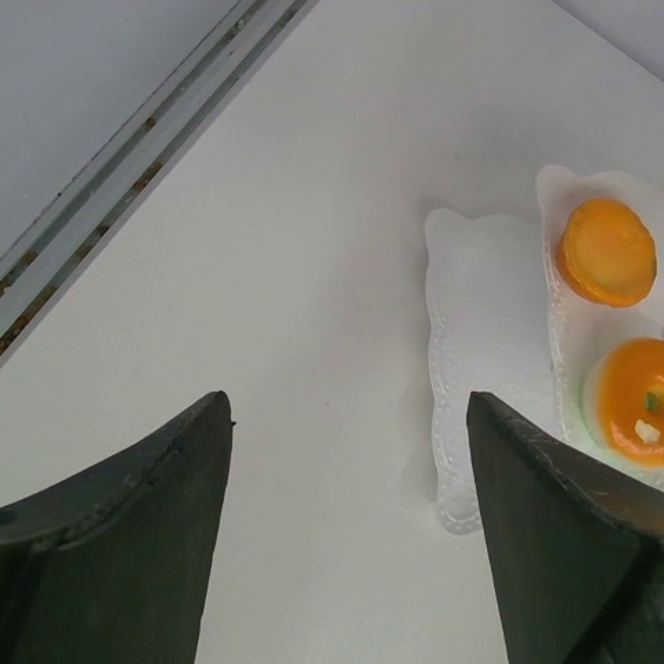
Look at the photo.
Input: Need to know: does aligning with the round orange toy tart at pixel (648,397) require a leftward move of the jaws? Return a boolean.
Output: False
Input: Given the gripper's current pointing direction, how far ahead of the fingertips is the round orange toy tart at pixel (648,397)?
Output: Approx. 8.9 cm
